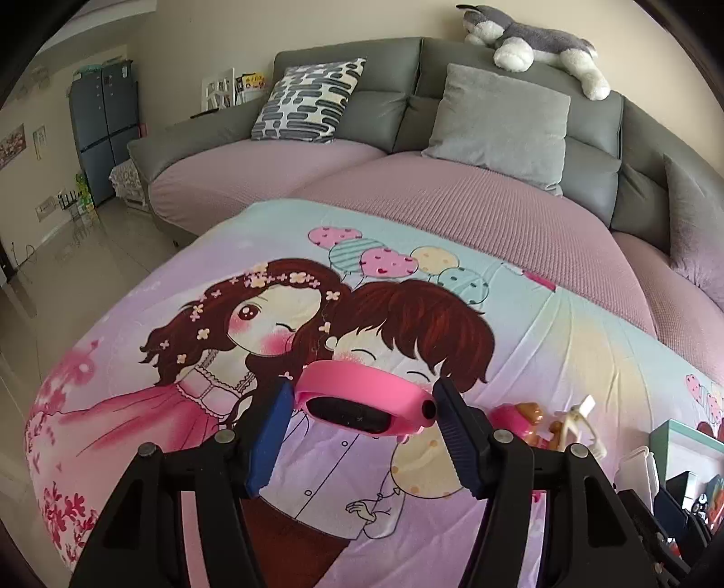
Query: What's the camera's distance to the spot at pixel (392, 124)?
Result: 814 mm
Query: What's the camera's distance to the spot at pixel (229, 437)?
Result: 69 mm
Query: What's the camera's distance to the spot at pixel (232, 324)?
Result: 235 mm
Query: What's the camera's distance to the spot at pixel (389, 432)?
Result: 120 mm
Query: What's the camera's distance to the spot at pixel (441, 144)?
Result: 628 mm
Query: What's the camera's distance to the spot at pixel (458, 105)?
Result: 584 mm
